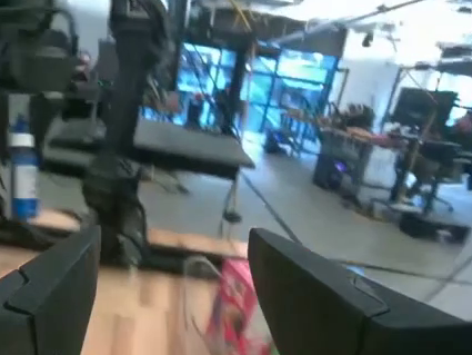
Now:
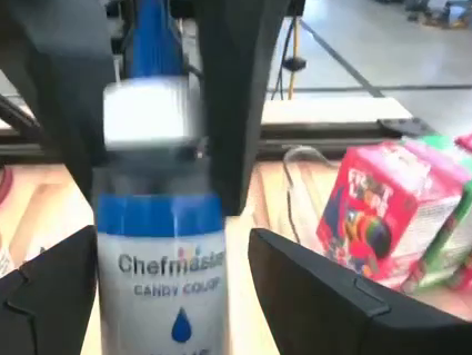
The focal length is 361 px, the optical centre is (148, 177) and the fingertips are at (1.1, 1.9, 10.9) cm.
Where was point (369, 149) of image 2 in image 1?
[238, 260]
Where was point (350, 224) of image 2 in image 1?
[225, 315]
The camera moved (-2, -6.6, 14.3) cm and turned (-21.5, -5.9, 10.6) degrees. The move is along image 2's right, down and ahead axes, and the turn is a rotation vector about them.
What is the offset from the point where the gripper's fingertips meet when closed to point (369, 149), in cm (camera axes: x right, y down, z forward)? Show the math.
Same point in image 1: (238, 260)
Lens distortion: small
Corrected for the turn = (238, 260) rotated by (21.5, 5.9, -10.6) degrees = (280, 102)
Parallax in x = 280 - 369 = -89 px
Pixels from centre = 280 - 148 = 132 px
Depth = (focal length × move right - pixels from centre × move ahead) / parallax = (361 × (-2) - 132 × 14.3) / (-89) = (-722 - 1887.6) / (-89) = -2609.6 / (-89) = 29.3 cm
Right of the camera ≈ 18.1 cm
Down from the camera ≈ -2.3 cm
From the fingertips = (right, down, depth) - fingertips = (18.1, -2.3, 29.3) - (1.1, 1.9, 10.9) = (17.0, -4.2, 18.4) cm
Between the fingers? no
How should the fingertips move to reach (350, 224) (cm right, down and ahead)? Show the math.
Same point in image 1: (225, 315)
Lens distortion: small
Corrected for the turn = (225, 315) rotated by (21.5, 5.9, -10.6) degrees = (270, 157)
Parallax in x = 270 - 350 = -80 px
Pixels from centre = 270 - 148 = 122 px
Depth = (focal length × move right - pixels from centre × move ahead) / parallax = (361 × (-2) - 122 × 14.3) / (-80) = (-722 - 1744.6) / (-80) = -2466.6 / (-80) = 30.8 cm
Right of the camera ≈ 17.4 cm
Down from the camera ≈ 4.0 cm
From the fingertips = (right, down, depth) - fingertips = (17.4, 4.0, 30.8) - (1.1, 1.9, 10.9) = (16.3, 2.1, 19.9) cm
Between the fingers? no
